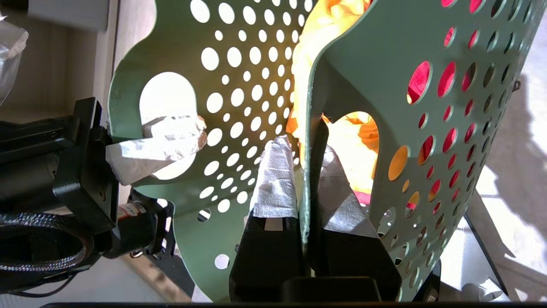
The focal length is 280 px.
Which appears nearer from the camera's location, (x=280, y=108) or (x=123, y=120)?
(x=123, y=120)

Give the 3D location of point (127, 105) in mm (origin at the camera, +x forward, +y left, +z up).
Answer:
(213, 114, 38)

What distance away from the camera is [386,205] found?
0.156 metres

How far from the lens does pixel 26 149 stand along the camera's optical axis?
193mm

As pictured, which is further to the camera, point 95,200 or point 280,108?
point 280,108

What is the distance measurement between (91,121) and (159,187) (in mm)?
77

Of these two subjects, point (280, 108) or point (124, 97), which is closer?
point (124, 97)

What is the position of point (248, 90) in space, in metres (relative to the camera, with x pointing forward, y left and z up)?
(0.268, 0.025, 0.063)

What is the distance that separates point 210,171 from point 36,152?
0.133 meters

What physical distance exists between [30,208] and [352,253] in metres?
0.230

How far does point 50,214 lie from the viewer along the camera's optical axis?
0.622 ft

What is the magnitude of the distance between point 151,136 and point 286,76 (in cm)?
14.5

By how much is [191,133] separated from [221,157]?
4.9cm

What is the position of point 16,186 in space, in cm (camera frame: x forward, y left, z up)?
(19.2, 18.1, -2.2)

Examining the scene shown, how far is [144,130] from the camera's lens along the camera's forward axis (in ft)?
0.755

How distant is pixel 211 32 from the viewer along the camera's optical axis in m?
0.220

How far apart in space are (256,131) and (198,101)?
7.4 centimetres

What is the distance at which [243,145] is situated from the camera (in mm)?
287

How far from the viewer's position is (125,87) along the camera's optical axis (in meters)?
0.203

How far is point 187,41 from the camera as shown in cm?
21.1

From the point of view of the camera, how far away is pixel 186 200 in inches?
10.70
